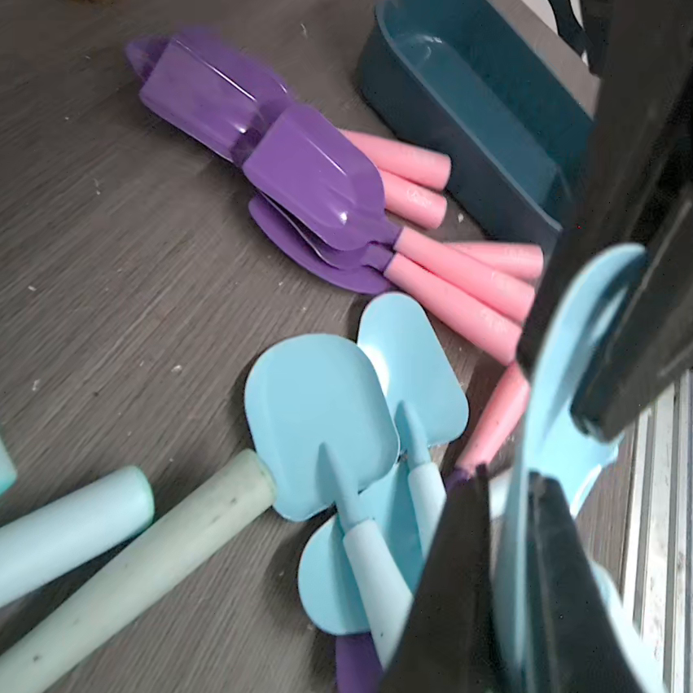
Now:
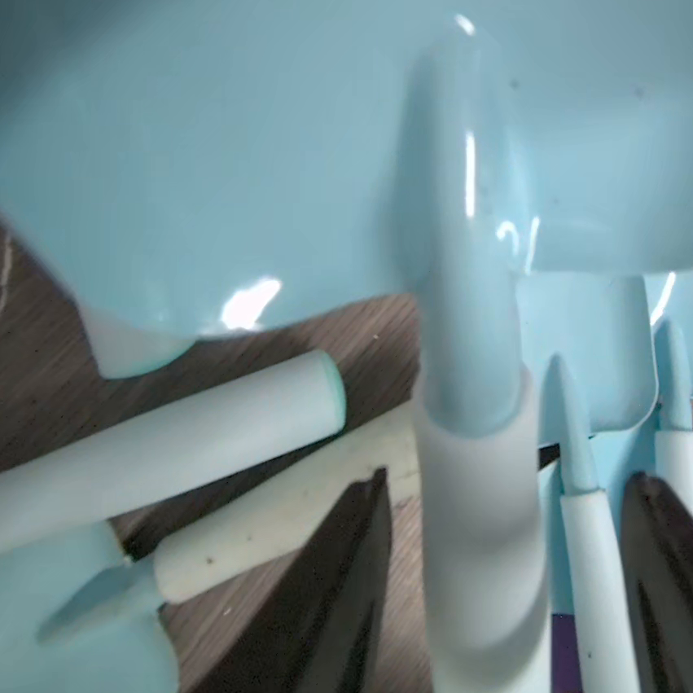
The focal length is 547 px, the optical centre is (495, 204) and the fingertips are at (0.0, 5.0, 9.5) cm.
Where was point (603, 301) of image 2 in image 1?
[354, 398]
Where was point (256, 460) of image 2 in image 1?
[83, 560]
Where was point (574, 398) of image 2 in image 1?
[342, 472]
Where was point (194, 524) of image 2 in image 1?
[16, 645]
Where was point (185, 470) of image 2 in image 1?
[18, 571]
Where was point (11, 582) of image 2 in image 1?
out of view
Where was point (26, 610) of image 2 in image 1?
out of view
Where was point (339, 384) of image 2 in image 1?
[149, 490]
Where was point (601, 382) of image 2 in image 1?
[363, 452]
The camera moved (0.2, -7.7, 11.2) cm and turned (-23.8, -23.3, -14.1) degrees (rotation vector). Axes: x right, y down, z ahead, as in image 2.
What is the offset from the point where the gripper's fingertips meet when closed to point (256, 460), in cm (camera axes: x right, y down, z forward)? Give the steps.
Match in image 1: (83, 560)
Lens distortion: small
Without the rotation = (83, 560) rotated by (23.8, 23.3, 14.1) degrees = (360, 205)
Shift in y = 205 - 460 = -255 px
Pixels from centre = 205 - 204 = 1 px
Depth = (focal length × move down - pixels from centre × move ahead) / shift = (547 × (-7.7) - 1 × 11.2) / (-255) = (-4211.9 - 11.2) / (-255) = -4223.1 / (-255) = 16.6 cm
Right of the camera ≈ -7.3 cm
Down from the camera ≈ 7.3 cm
Offset = (right, down, depth) - fingertips = (-7.3, 7.3, 16.6) - (0.0, 5.0, 9.5) = (-7.3, 2.3, 7.1) cm
Between the fingers? no
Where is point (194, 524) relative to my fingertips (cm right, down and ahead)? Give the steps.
Match in image 1: (16, 645)
Lens distortion: small
Without the rotation = (16, 645) rotated by (23.8, 23.3, 14.1) degrees = (321, 242)
Shift in y = 242 - 524 = -282 px
Pixels from centre = 242 - 204 = 38 px
Depth = (focal length × move down - pixels from centre × move ahead) / shift = (547 × (-7.7) - 38 × 11.2) / (-282) = (-4211.9 - 425.6) / (-282) = -4637.5 / (-282) = 16.4 cm
Right of the camera ≈ -9.0 cm
Down from the camera ≈ 9.0 cm
Offset = (right, down, depth) - fingertips = (-9.0, 9.0, 16.4) - (0.0, 5.0, 9.5) = (-9.0, 4.0, 6.9) cm
Between the fingers? no
